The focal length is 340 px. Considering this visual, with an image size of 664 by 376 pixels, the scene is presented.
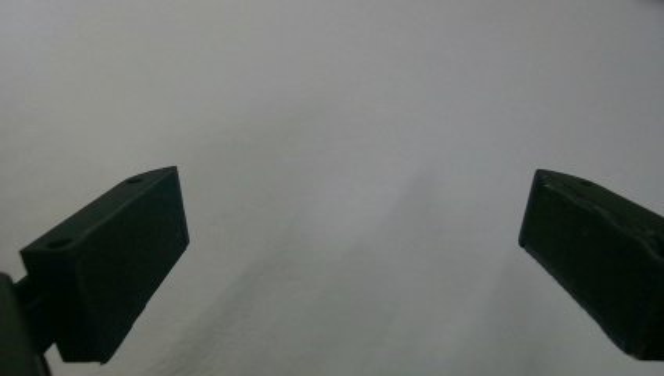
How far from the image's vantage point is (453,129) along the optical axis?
17.3 cm

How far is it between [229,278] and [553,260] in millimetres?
109

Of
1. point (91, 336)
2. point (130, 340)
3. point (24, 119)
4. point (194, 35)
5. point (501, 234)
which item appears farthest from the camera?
point (194, 35)

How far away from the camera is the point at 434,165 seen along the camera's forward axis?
162mm

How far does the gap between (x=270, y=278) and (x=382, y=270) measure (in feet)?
0.147

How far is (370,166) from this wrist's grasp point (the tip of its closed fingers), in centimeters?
5.1

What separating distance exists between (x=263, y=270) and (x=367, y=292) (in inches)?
1.64

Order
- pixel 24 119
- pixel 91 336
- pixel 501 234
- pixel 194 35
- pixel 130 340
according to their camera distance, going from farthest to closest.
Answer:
1. pixel 194 35
2. pixel 24 119
3. pixel 501 234
4. pixel 130 340
5. pixel 91 336

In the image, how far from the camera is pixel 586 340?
0.408ft

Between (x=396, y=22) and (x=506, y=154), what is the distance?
11.0cm

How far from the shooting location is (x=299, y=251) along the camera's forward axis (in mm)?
140

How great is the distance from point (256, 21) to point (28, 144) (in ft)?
0.451

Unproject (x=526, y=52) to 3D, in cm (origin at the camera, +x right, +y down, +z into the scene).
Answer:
(11.8, -8.2, 20.4)

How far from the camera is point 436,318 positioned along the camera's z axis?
12.8cm

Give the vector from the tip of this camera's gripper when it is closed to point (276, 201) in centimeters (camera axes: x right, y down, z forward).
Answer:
(-3.5, 0.4, 3.9)

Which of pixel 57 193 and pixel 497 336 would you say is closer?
pixel 497 336

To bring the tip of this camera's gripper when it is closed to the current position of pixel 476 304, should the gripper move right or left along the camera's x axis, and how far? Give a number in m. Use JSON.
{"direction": "right", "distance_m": 0.046}

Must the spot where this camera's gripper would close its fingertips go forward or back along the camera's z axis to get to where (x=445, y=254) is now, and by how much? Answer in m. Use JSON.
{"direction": "forward", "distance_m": 0.028}

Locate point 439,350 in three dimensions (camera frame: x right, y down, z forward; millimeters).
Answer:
(39, 58, 122)

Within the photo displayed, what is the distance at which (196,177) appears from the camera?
0.156m

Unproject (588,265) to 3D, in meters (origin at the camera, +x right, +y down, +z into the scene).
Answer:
(0.053, 0.016, 0.070)

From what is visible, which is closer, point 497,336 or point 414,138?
point 497,336

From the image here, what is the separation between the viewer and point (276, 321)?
0.126m

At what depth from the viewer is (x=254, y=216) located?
14.7 cm

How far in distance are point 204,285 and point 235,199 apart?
0.126 ft

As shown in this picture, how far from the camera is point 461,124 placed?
0.174 meters
